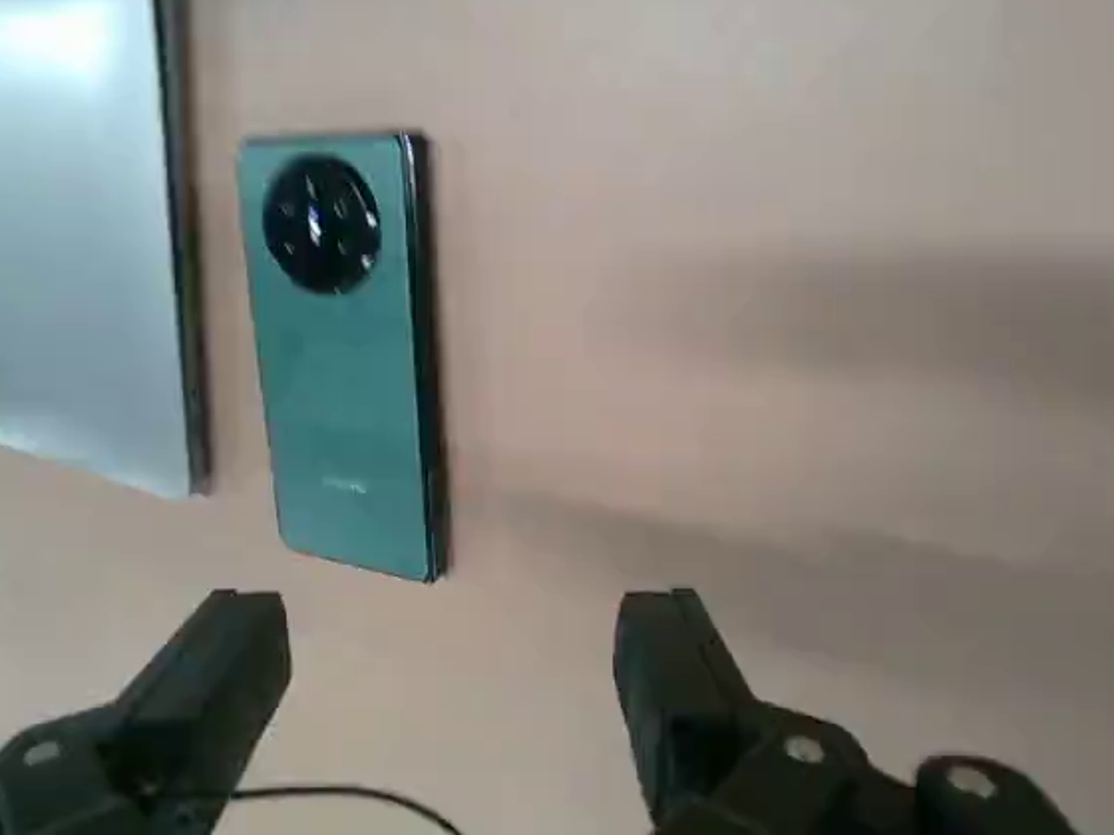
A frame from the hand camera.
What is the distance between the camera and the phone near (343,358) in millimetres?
The camera is 259 mm from the phone near (343,358).
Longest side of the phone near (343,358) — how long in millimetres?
It's about 151 mm long.
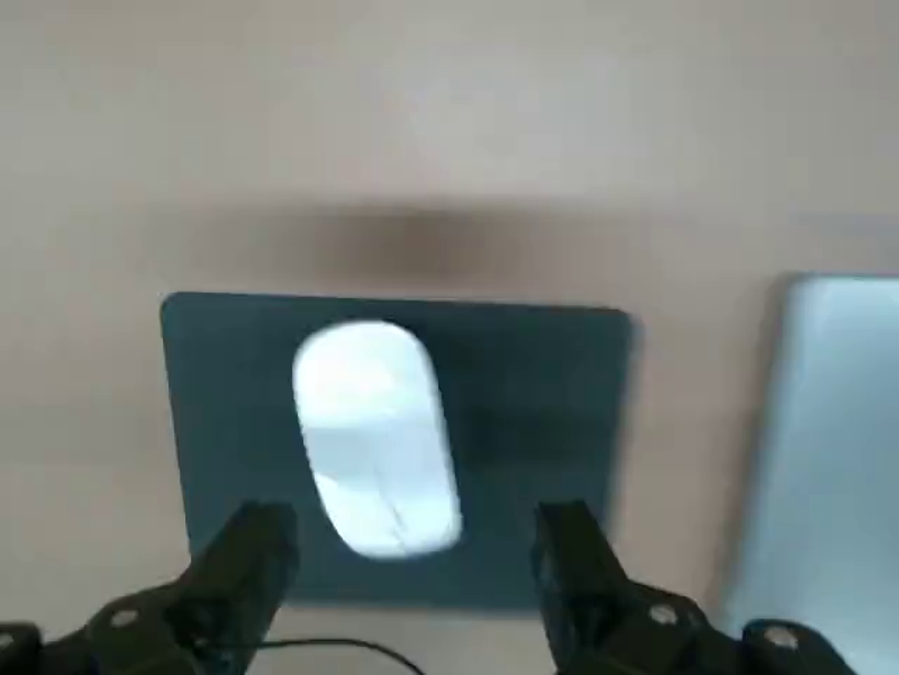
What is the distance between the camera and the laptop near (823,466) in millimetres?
The camera is 241 mm from the laptop near (823,466).
